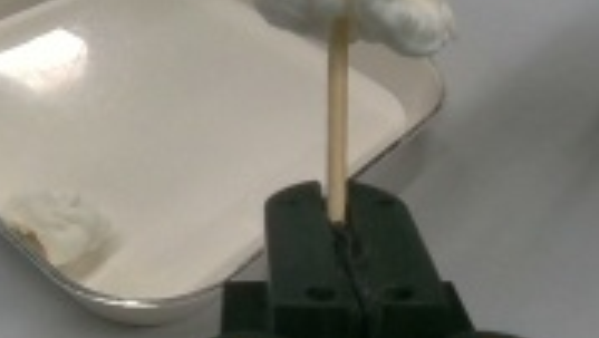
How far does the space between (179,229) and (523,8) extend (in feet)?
0.667

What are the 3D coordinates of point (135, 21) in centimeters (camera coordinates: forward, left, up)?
(26.9, 6.1, 5.5)

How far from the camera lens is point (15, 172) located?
20.6 cm

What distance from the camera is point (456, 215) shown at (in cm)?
22.6

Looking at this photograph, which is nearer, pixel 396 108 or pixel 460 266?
pixel 460 266

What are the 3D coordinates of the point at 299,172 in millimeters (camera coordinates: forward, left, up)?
(226, 0, -1)

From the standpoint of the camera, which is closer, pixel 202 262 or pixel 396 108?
pixel 202 262

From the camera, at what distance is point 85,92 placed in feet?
0.774

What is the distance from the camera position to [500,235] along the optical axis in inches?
8.78

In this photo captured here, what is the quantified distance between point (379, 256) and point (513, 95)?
206 mm

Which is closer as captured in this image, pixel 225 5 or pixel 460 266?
pixel 460 266

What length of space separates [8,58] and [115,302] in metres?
0.120

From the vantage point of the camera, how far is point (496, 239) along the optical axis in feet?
0.729

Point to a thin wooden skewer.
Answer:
(339,51)

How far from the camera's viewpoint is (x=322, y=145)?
0.236m

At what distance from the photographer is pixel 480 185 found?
23.8 cm

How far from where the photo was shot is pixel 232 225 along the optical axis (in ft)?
0.674

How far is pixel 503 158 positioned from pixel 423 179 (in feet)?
0.109
